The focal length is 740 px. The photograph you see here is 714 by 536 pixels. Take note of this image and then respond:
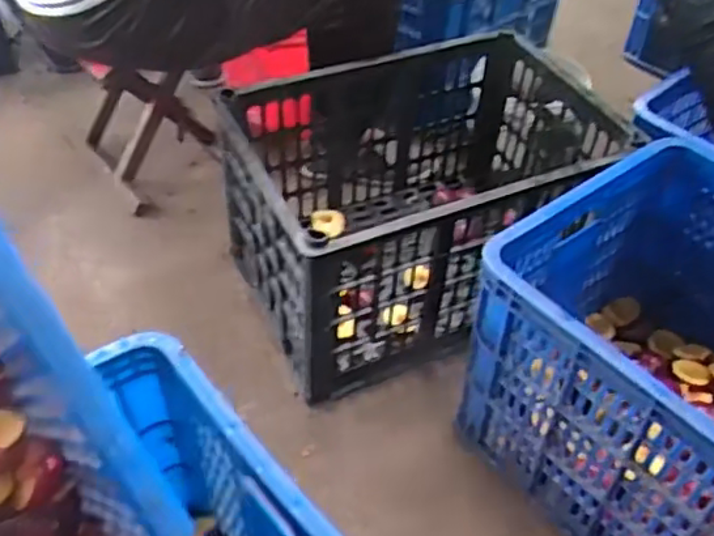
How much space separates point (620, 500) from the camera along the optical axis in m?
0.776

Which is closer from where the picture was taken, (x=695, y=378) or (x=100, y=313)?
(x=695, y=378)

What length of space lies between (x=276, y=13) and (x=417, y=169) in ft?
1.122

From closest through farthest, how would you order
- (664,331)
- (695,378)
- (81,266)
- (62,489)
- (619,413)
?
(62,489)
(619,413)
(695,378)
(664,331)
(81,266)

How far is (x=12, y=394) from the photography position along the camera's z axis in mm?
513

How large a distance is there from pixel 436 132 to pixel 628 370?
0.657 metres

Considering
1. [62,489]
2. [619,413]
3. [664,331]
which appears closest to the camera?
[62,489]

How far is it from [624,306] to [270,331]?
1.738ft

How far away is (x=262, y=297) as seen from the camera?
107.5cm

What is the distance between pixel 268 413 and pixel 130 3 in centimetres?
58.2

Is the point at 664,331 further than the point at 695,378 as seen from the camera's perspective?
Yes

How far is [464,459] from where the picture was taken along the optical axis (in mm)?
951

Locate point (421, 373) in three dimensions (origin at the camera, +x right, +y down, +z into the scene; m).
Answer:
(0.091, 0.148, 1.039)

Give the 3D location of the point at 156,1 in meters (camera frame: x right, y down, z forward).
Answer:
(-0.261, -0.346, 0.958)

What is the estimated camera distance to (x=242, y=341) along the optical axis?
3.578 feet

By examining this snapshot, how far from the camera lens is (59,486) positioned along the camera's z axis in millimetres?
506

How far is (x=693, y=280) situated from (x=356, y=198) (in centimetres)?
52.5

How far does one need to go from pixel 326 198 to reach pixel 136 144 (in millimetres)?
351

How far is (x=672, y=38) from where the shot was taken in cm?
106.2

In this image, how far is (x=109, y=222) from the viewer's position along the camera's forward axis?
122.0cm

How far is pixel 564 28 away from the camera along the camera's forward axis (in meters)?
1.978

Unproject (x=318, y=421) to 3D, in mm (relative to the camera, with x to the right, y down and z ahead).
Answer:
(-53, 209, 1004)

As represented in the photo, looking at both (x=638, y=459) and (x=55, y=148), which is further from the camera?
(x=55, y=148)
